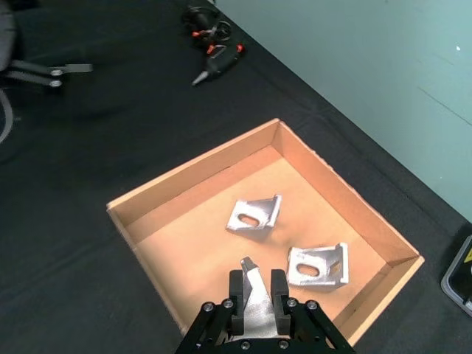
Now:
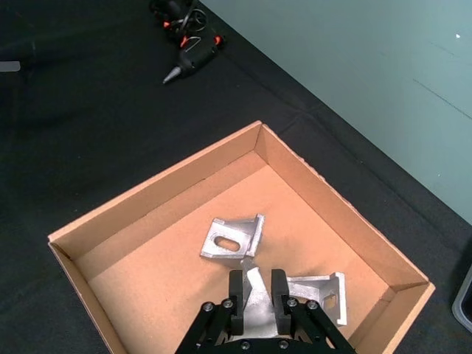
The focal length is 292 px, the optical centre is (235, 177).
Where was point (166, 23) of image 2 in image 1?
[195, 33]
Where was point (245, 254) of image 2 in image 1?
[265, 225]
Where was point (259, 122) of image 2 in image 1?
[277, 120]
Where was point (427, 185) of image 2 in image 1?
[430, 186]
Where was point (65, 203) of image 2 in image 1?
[114, 183]
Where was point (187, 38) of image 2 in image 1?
[214, 46]
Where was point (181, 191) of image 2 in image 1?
[209, 176]
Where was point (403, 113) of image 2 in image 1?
[408, 118]
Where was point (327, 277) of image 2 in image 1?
[333, 248]
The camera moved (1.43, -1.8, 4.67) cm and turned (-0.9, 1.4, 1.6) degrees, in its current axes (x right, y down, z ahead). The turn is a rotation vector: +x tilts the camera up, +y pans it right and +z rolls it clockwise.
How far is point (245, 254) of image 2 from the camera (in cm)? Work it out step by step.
Same point in image 1: (265, 225)
Lens distortion: small
Without the rotation = (265, 225) rotated by (0.9, -1.4, -1.6) degrees = (259, 219)
Shift in y = 219 - 254 = -35 px
Pixels from centre = 219 - 177 = 42 px
Depth = (focal length · move down - pixels from centre · move ahead) / shift = (292 · (-1.8) - 42 · 4.67) / (-35) = (-525.6 - 196.14) / (-35) = -721.74 / (-35) = 20.6 cm
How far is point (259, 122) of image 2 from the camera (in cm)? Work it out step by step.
Same point in image 1: (277, 120)
Lens distortion: small
Without the rotation = (277, 120) rotated by (0.9, -1.4, -1.6) degrees = (268, 114)
Shift in x = 268 - 259 = 9 px, too small to triangulate
Estimated depth ≈ 28.0 cm
